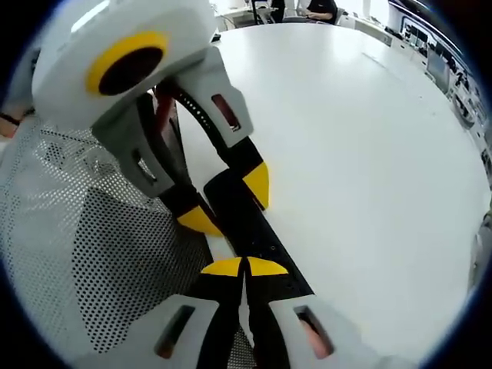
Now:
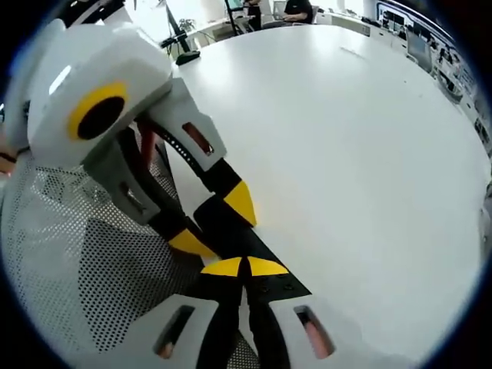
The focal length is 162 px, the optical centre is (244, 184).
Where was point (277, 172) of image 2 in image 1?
[291, 161]
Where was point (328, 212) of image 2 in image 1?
[337, 206]
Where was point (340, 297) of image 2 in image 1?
[340, 291]
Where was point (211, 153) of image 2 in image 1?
[237, 129]
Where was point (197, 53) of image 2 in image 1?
[218, 36]
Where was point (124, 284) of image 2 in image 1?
[122, 258]
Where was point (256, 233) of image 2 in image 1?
[265, 217]
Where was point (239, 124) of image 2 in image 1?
[257, 109]
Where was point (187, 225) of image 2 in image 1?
[199, 202]
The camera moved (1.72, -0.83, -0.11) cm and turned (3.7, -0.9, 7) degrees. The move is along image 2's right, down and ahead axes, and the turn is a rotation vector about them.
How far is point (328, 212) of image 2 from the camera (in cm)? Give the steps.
Match in image 1: (337, 206)
Lens distortion: too large to triangulate
Depth ~ 14.8 cm
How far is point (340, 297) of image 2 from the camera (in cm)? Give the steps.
Match in image 1: (340, 291)
Lens distortion: too large to triangulate
Depth ~ 10.6 cm
